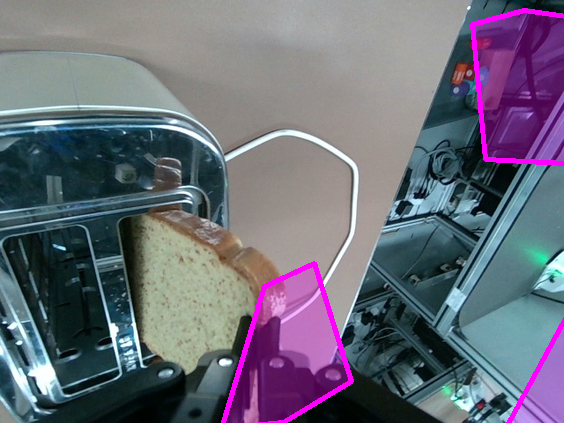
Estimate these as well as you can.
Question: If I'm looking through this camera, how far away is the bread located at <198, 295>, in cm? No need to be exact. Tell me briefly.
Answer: 18 cm.

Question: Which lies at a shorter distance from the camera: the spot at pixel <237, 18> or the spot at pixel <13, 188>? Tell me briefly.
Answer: Should be the spot at pixel <13, 188>.

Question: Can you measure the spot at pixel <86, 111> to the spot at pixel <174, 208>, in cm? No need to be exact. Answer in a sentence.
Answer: The distance is about 7 cm.

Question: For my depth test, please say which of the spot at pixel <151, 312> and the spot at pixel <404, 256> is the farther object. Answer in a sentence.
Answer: The more distant is the spot at pixel <404, 256>.

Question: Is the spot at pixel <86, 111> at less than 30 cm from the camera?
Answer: yep

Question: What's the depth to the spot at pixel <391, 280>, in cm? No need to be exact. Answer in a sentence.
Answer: The camera is 157 cm from the spot at pixel <391, 280>.

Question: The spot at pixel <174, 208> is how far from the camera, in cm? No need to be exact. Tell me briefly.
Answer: Roughly 20 cm.

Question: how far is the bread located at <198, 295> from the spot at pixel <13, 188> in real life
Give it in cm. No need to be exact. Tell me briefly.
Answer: Close to 10 cm.

